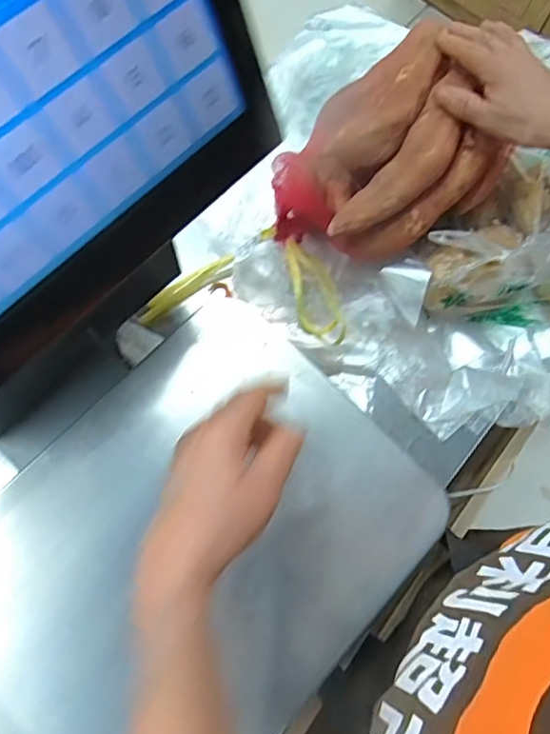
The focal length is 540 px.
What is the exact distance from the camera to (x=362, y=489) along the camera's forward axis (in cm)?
48.1

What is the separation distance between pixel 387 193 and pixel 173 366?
0.249 meters

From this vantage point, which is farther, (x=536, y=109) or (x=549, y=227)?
(x=549, y=227)

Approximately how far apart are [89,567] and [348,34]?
67.5 centimetres

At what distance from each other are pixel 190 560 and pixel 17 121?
8.82 inches

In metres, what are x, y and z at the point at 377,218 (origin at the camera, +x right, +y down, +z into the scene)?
(0.094, -0.136, 0.492)

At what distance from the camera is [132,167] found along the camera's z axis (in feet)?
0.659

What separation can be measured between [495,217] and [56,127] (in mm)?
501

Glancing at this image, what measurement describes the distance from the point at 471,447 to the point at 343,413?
164 mm

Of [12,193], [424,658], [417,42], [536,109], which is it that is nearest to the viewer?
[12,193]

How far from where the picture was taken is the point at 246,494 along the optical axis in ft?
1.008

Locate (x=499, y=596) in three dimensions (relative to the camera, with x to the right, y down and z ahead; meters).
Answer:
(0.128, 0.131, 0.316)

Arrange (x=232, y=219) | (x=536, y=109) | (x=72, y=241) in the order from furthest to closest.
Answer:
(x=232, y=219)
(x=536, y=109)
(x=72, y=241)

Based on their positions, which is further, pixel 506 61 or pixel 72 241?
pixel 506 61

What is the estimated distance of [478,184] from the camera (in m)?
0.520

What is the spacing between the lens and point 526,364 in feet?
1.806

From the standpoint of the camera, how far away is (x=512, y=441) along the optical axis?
0.635m

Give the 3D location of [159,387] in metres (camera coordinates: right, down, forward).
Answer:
(-0.104, 0.019, 0.489)

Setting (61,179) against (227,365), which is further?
(227,365)

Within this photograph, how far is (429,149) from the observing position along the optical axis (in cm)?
47.6

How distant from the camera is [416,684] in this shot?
1.004 ft

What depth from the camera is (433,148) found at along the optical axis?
0.476 meters

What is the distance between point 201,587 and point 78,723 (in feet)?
0.784
